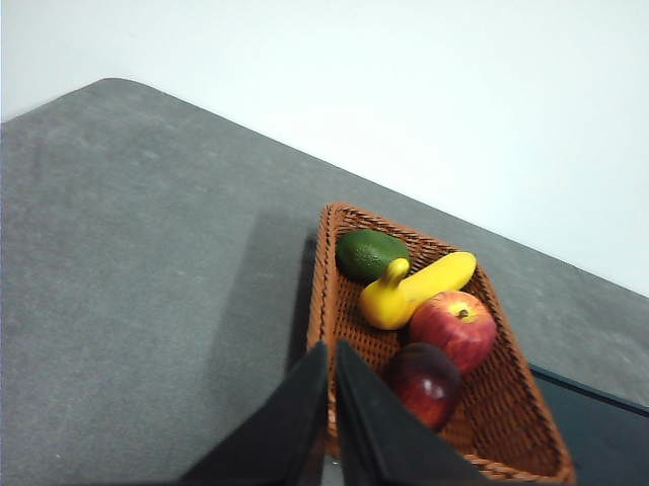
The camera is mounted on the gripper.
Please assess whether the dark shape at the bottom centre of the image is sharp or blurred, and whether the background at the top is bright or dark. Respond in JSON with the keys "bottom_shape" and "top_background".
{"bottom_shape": "blurred", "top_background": "bright"}

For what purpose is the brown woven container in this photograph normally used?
Holding or carrying items

Determine whether the dark maroon plum at (425, 383) is located at a distance greater than 25cm from the camera.
yes

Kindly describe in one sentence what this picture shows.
The picture shows a brown woven basket holding several pieces of green, yellow, red and dark maroon produce on a grey surface, with a pale background above and a dark, blurred shape at the bottom edge.

